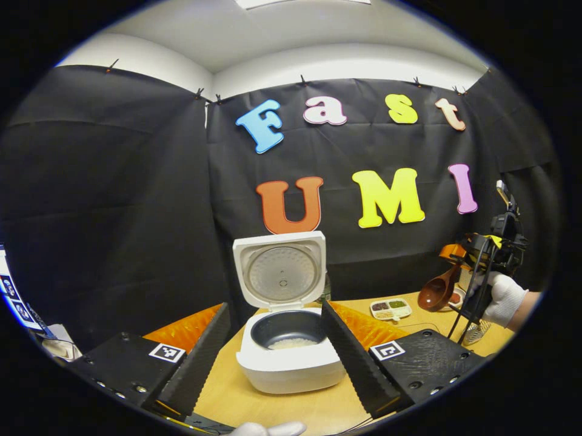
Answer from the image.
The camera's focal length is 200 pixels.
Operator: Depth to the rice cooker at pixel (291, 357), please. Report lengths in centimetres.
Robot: 27cm
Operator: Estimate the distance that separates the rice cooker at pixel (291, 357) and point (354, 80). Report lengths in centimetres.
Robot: 136cm
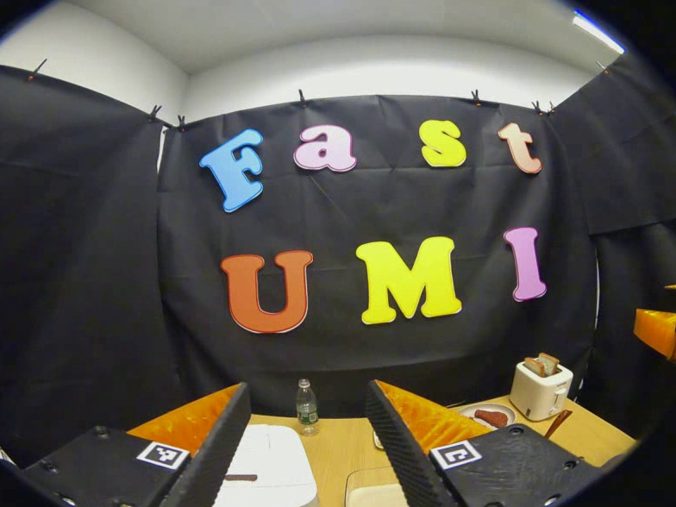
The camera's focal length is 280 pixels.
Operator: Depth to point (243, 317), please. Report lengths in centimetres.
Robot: 82cm
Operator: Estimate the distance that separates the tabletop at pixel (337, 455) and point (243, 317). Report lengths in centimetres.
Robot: 55cm
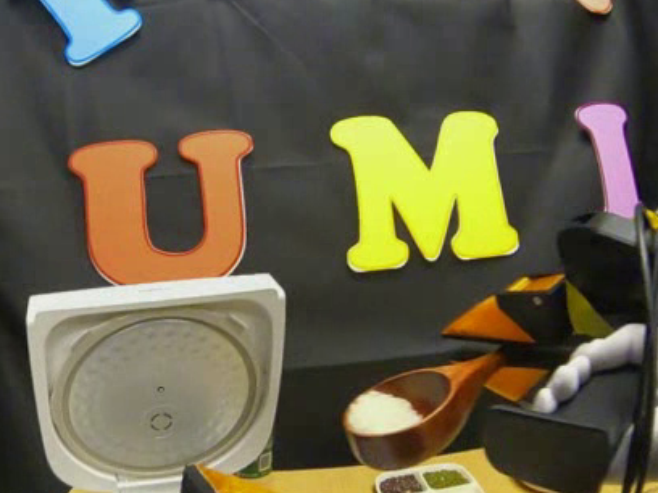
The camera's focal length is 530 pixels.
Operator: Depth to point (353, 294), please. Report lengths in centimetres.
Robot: 84cm
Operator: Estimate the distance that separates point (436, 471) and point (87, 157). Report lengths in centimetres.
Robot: 79cm
